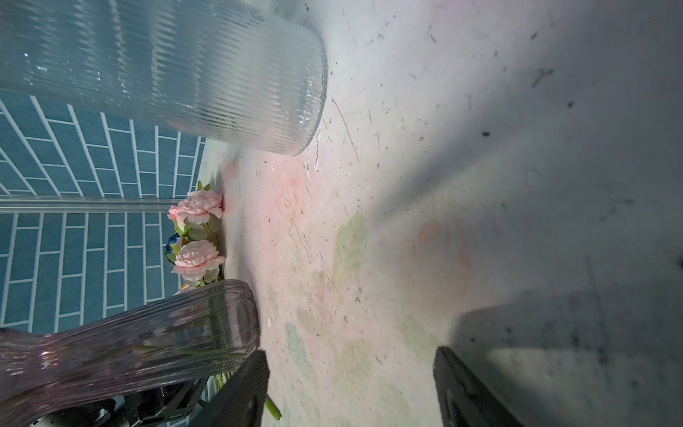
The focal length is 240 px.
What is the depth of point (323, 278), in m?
0.18
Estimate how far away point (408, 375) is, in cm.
11.9
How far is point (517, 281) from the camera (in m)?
0.08
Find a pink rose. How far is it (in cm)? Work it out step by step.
Position in the image: (197, 260)
Endpoints: (182, 247), (206, 272)
Span in pixels = sqrt((206 - 182)^2 + (272 - 247)^2) = 35 px
Actual span ≈ 5.6 cm
Distance = focal length * actual span / span in pixels = 240 * 5.6 / 35 = 38.4 cm
